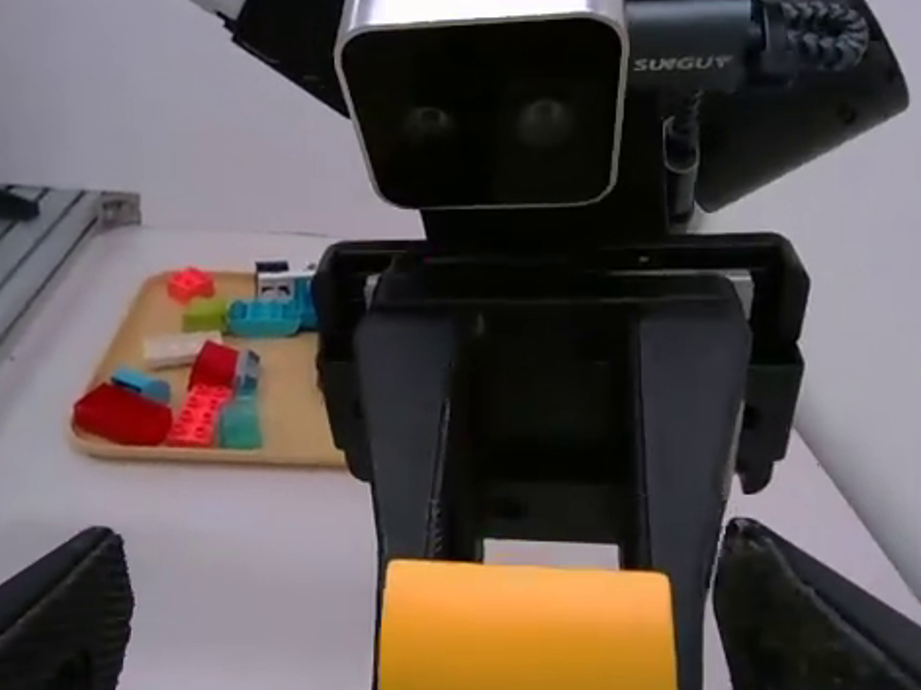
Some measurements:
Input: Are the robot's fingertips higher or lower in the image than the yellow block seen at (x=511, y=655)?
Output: Higher.
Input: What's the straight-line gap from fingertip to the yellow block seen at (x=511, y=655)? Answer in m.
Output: 0.017 m.
